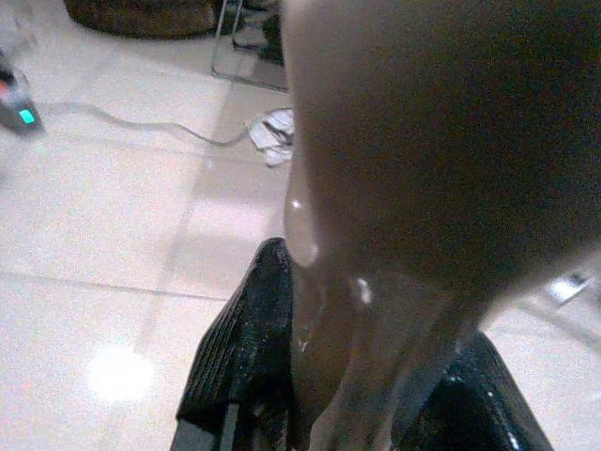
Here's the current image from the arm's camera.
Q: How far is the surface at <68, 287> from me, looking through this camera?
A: 795 millimeters
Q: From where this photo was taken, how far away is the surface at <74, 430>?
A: 622 millimeters
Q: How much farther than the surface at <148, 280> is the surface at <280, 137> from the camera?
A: 422 millimeters
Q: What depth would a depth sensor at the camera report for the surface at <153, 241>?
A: 910 millimeters
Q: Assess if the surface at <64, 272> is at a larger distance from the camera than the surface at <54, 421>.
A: yes
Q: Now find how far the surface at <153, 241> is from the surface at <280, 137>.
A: 555 millimeters
